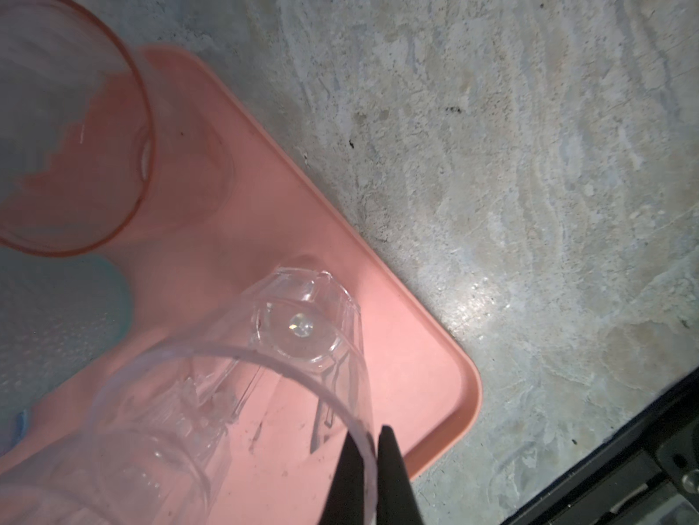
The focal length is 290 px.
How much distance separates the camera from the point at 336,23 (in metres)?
0.163

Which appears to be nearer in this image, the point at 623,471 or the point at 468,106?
the point at 468,106

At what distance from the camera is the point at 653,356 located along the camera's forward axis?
176 millimetres

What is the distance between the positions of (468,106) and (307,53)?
9.4cm

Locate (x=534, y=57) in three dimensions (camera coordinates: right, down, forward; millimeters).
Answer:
(103, -106, 158)

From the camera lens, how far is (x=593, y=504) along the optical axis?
0.190m

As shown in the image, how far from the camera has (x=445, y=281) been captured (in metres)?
0.179

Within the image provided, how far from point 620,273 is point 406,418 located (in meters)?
0.159

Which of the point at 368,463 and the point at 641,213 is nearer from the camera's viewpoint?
the point at 368,463

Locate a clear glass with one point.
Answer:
[224,409]

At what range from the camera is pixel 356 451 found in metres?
0.079

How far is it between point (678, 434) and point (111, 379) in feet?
1.189

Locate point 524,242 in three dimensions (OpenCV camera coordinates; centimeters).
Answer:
(10.6, -1.1, 17.2)

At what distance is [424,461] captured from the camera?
18.5 centimetres

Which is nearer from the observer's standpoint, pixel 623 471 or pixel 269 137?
pixel 269 137

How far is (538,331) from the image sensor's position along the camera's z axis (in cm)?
17.9

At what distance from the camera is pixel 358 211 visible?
17.6 cm

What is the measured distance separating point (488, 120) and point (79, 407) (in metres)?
0.310
